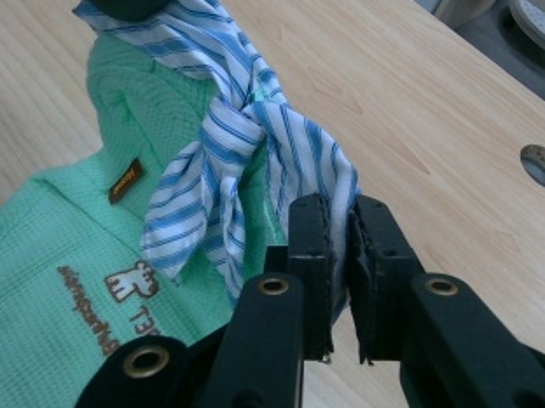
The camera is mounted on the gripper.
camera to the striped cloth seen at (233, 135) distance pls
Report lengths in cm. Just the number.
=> 10.0
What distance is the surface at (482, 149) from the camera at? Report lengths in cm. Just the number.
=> 30.1
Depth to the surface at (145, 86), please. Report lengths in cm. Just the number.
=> 14.2
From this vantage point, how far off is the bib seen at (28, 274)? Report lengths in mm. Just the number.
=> 195
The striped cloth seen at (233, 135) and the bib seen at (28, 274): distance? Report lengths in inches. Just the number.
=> 6.0
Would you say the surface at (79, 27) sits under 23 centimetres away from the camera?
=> no
